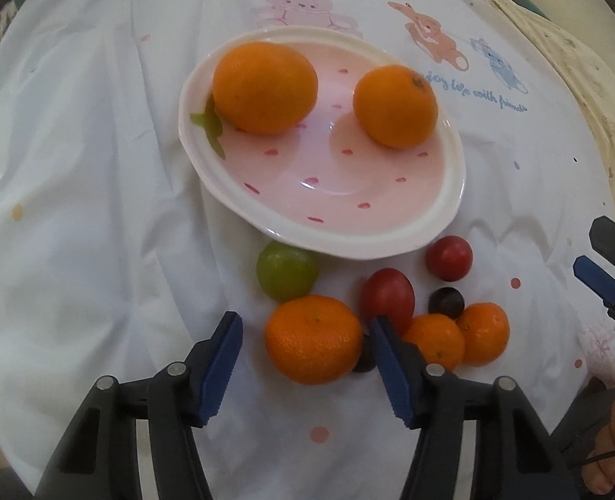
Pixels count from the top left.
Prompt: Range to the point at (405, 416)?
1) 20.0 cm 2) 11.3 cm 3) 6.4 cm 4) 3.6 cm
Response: 3

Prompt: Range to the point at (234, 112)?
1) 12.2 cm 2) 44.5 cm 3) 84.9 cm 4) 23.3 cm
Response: 1

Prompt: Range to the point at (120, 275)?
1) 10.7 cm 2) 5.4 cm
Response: 1

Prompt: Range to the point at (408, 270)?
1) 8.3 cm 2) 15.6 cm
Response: 2

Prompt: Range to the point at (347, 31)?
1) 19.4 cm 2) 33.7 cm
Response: 1

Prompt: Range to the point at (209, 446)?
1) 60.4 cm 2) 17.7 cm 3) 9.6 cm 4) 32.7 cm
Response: 3

